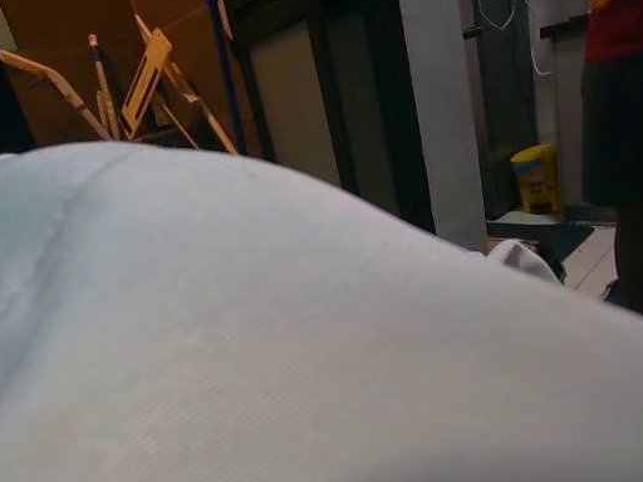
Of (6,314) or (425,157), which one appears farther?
(425,157)

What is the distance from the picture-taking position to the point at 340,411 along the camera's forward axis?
62 mm

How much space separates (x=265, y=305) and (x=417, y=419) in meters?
0.024

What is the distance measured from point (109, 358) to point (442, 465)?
0.043m

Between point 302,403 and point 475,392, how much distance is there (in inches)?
0.91

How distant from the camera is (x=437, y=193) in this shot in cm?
100.6

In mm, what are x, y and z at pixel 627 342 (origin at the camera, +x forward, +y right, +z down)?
(70, 43, 14)

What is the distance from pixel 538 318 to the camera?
72 mm

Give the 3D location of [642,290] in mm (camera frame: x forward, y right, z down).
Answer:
(1041, 662, 102)

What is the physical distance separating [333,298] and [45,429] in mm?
39

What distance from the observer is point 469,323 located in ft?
0.231

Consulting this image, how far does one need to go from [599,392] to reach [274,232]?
0.161 ft

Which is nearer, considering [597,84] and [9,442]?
[9,442]

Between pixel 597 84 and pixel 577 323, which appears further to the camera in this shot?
pixel 597 84

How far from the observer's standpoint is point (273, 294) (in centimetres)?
6.7

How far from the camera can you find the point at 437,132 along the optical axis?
0.998 meters

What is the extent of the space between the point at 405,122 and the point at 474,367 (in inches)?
36.63

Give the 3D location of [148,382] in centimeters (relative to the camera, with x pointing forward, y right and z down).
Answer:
(6.1, -2.1, 1.7)

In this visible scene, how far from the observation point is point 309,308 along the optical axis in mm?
67

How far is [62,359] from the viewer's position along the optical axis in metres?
0.063

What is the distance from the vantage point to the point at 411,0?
944 millimetres
